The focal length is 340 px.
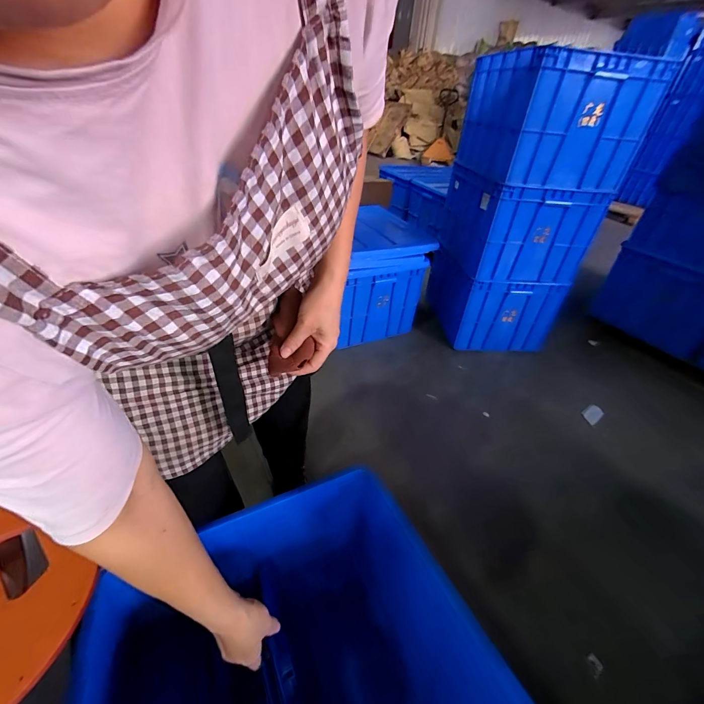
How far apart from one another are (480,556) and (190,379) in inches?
36.47

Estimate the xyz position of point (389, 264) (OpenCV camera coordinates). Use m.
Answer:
(0.177, -0.413, 1.601)

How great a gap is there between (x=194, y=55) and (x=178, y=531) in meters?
0.37

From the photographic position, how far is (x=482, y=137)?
4.488 feet

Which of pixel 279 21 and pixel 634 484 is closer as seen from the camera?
pixel 279 21

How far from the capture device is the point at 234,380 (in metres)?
0.45

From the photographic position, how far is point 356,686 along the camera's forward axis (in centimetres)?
67.1

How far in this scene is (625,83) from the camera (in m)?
1.10

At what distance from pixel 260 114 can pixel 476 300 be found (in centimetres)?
145.0

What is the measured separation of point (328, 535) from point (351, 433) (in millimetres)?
494

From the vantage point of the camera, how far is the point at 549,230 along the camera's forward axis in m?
1.38

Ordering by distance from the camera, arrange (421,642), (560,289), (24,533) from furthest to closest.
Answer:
1. (560,289)
2. (421,642)
3. (24,533)

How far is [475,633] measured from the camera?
44.5 centimetres

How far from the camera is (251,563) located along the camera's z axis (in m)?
0.64

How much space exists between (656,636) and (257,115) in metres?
1.24

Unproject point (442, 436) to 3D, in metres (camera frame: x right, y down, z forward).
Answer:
(0.336, 0.312, 1.251)

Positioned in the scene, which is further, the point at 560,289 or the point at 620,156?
the point at 560,289

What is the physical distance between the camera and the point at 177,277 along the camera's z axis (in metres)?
0.19

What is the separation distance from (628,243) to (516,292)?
2.202 ft

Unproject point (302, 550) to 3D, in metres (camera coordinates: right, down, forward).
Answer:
(-0.100, 0.405, 0.692)

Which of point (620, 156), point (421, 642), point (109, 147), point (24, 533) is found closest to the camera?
point (109, 147)

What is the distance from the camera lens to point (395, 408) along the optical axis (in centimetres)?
135.4

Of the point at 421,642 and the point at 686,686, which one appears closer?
the point at 421,642
